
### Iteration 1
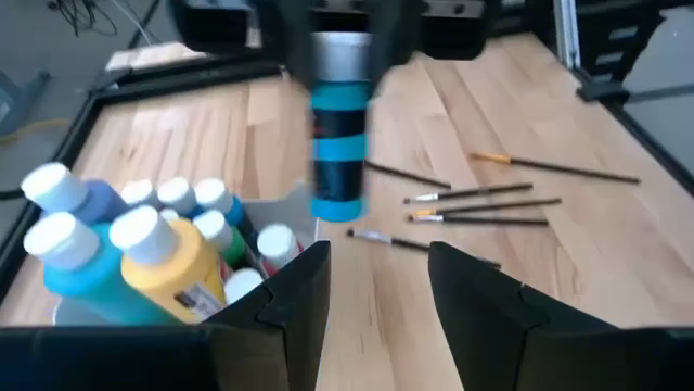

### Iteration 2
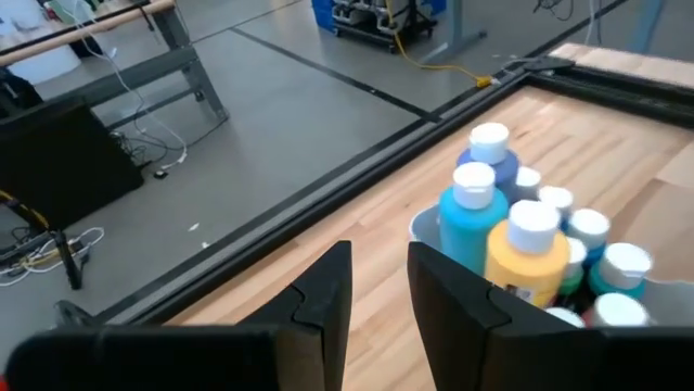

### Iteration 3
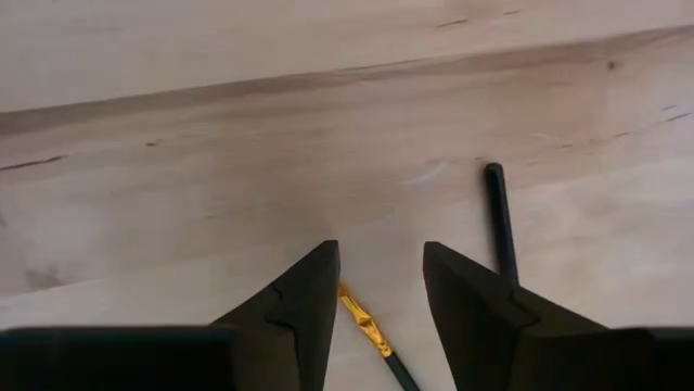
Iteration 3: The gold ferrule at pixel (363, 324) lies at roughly 113mm from the camera.
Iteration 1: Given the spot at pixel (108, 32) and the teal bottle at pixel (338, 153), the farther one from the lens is the spot at pixel (108, 32).
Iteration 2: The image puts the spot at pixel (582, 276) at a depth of 271mm.
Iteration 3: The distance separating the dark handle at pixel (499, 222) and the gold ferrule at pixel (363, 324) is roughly 55mm.
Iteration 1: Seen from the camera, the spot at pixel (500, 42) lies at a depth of 571mm.
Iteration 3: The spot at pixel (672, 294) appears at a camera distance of 140mm.
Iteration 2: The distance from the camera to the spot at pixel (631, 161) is 445mm.
